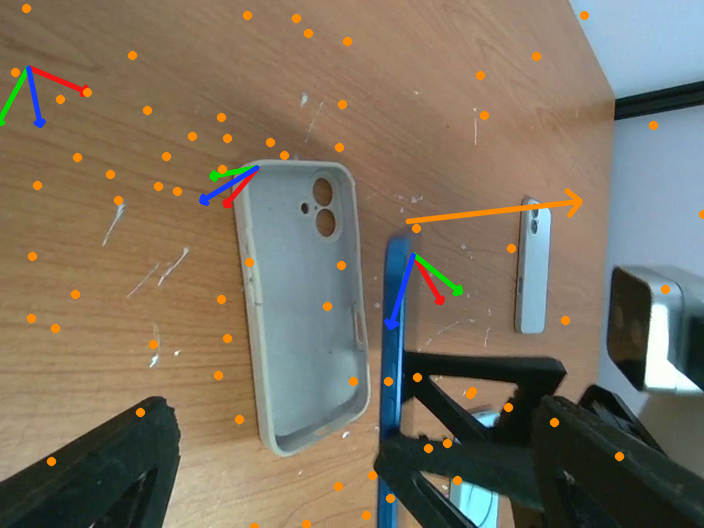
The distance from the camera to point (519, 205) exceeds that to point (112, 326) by 29 cm.
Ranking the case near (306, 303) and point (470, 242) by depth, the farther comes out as point (470, 242).
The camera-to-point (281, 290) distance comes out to 23 cm.
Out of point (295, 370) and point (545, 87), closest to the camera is point (295, 370).
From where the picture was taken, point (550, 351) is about 54 cm away.
